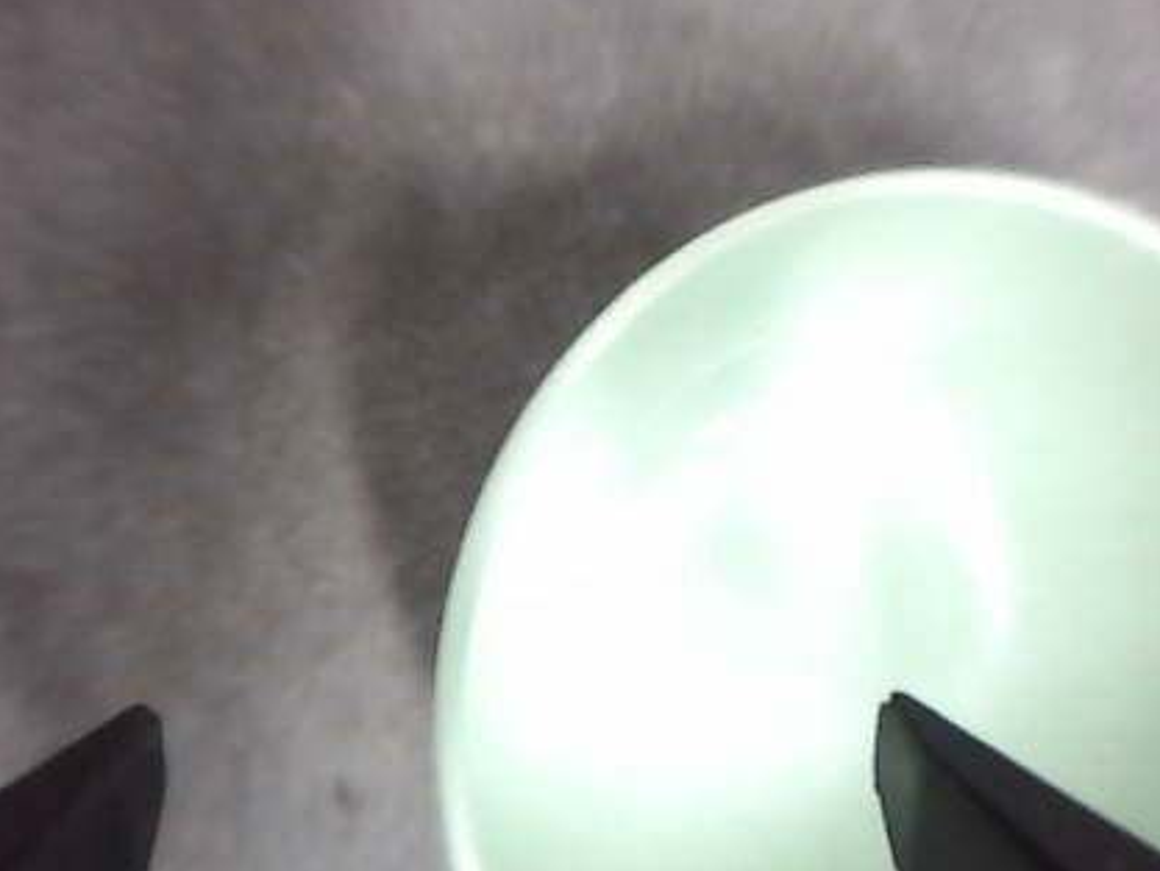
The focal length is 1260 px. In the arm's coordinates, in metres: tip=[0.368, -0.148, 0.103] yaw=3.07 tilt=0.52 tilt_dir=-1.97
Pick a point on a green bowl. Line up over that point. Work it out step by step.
Green bowl: pixel (958, 438)
Going straight down, the gripper lands at: (484, 709)
Offset right in the image ≈ 0.080 m
Offset up in the image ≈ 0.038 m
Image right, in the arm's axes = (cos(yaw), sin(yaw)) = (cos(3.07), sin(3.07)) = (-0.997, 0.072)
Image up, in the arm's axes = (-sin(yaw), cos(yaw)) = (-0.072, -0.997)
Move = offset right × image right + offset up × image up = 0.080 × (-0.997, 0.072) + 0.038 × (-0.072, -0.997) = (-0.082, -0.032) m
Target = tip + move = (0.368, -0.148) + (-0.082, -0.032) = (0.286, -0.180) m
Distance to move = √((-0.082)² + (-0.032)²) = 0.088 m
Already lined up (within 0.02 m)? 0.088 ≥ 0.02, so no
